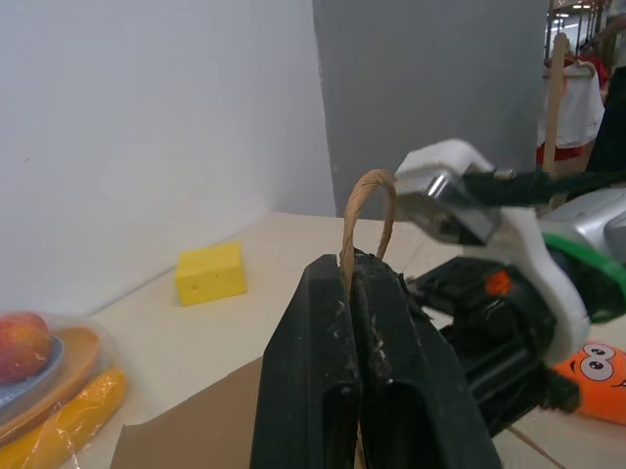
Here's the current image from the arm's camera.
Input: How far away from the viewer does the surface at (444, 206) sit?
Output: Its depth is about 143 millimeters.
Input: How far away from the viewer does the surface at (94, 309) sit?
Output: Its depth is about 614 millimeters.
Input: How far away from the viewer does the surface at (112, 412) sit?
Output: Its depth is about 387 millimeters.
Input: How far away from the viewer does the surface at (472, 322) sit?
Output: Its depth is about 150 millimeters.
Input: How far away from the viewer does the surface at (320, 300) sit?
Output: Its depth is about 70 millimeters.
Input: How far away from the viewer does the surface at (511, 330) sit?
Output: Its depth is about 152 millimeters.
